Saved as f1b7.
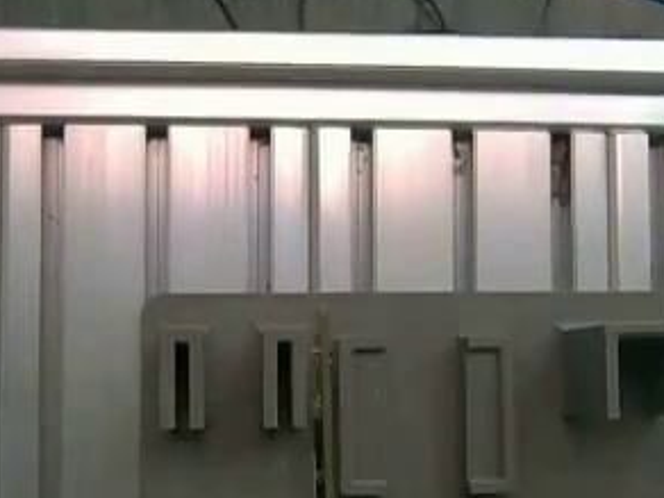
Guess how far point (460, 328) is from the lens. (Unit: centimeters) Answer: 34.5 cm.
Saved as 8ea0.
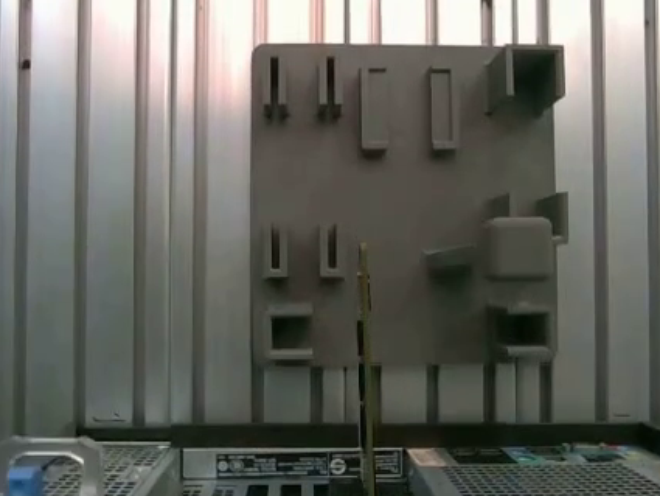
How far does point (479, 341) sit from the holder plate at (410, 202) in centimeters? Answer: 10.4 cm.
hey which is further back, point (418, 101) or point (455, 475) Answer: Point (418, 101).
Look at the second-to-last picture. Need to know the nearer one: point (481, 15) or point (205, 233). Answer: Point (205, 233).
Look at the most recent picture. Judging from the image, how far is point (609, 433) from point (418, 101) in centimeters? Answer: 25.5 cm.
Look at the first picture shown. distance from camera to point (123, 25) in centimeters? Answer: 120.0 cm.
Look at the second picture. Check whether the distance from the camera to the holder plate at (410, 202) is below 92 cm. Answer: Yes.
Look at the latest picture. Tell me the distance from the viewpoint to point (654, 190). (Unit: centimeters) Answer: 43.7 cm.
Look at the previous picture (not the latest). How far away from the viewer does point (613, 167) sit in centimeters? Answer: 37.2 cm.
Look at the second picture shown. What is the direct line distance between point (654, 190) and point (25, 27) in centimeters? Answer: 45.5 cm.
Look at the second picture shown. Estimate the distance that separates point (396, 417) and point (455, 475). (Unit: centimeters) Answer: 8.2 cm.
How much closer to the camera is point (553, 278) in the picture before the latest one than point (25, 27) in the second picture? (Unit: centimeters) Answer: 6.2 cm.
